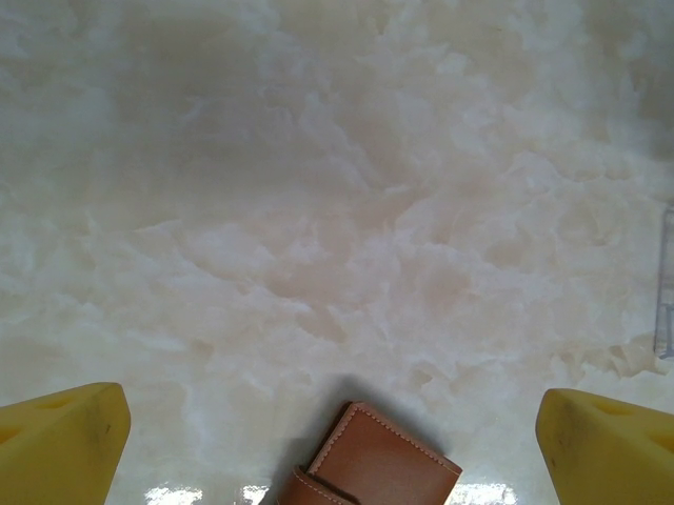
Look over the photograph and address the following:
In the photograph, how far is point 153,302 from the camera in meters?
0.210

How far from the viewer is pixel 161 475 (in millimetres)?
206

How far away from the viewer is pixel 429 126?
0.244m

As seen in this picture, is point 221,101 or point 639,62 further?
point 639,62

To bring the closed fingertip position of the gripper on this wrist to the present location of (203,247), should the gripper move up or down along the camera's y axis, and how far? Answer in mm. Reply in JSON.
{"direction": "up", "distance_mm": 39}

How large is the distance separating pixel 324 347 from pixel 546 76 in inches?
8.61

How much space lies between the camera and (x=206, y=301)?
21.5cm

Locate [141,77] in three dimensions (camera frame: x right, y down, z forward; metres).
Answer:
(-0.098, -0.093, 0.214)

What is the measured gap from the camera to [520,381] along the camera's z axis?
247mm

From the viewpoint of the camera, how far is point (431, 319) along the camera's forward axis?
0.782 ft

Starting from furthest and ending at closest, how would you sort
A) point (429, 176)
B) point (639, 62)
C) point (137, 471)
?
point (639, 62) > point (429, 176) > point (137, 471)

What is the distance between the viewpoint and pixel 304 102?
23.0 cm

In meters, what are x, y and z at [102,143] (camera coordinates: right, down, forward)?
(-0.116, -0.057, 0.209)

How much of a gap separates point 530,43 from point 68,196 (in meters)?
0.283

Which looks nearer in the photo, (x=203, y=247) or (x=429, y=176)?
(x=203, y=247)

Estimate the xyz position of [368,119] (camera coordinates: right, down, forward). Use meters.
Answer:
(0.022, -0.078, 0.237)

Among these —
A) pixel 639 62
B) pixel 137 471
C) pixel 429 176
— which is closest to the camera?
pixel 137 471

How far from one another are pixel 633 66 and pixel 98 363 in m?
0.372

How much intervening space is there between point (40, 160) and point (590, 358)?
331mm

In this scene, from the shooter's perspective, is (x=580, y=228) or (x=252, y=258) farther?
(x=580, y=228)

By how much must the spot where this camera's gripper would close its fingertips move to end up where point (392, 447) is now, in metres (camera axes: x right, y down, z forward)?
(0.031, 0.063, 0.116)

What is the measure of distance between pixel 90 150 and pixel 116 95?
0.105ft

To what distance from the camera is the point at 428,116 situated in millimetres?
244

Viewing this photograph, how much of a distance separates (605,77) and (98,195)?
0.316 meters

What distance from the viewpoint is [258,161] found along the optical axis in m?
0.224

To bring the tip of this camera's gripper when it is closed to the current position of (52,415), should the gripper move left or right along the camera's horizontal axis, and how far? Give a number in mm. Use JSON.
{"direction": "left", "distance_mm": 51}

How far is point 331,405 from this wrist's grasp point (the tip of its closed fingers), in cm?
13.9
